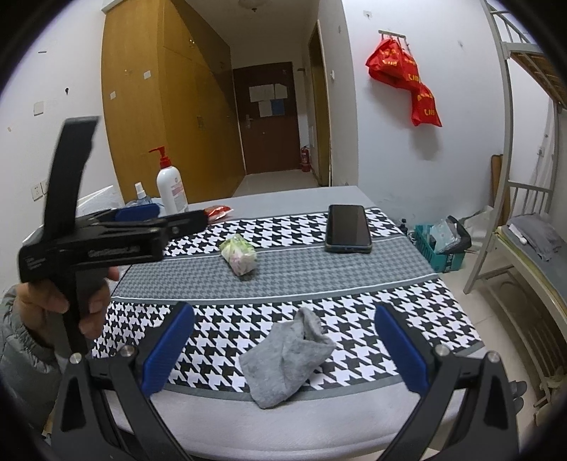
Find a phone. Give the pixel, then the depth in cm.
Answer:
(348, 228), 37.3 cm

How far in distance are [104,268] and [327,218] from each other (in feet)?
1.224

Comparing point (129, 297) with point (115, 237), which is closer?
point (115, 237)

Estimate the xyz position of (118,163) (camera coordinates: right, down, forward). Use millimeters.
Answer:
(-1355, -638, 1305)

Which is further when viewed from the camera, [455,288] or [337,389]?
[455,288]

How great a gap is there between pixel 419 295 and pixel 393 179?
130.2 cm

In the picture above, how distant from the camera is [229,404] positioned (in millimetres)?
152

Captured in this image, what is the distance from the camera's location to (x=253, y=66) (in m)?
2.840

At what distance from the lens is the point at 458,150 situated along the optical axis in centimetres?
113.6

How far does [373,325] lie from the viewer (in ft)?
0.697

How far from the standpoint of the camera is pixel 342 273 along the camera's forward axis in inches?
11.56

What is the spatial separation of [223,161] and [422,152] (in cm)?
228.3

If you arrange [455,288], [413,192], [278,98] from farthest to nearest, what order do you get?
[278,98], [413,192], [455,288]

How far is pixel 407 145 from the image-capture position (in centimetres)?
116.6

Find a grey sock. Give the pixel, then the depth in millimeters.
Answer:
[287, 362], 152 millimeters

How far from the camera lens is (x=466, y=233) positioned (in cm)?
110.0

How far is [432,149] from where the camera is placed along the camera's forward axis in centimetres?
116.2

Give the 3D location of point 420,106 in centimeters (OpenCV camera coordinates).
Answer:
(84.6, -83.6, 94.9)

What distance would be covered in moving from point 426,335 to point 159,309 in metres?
0.343
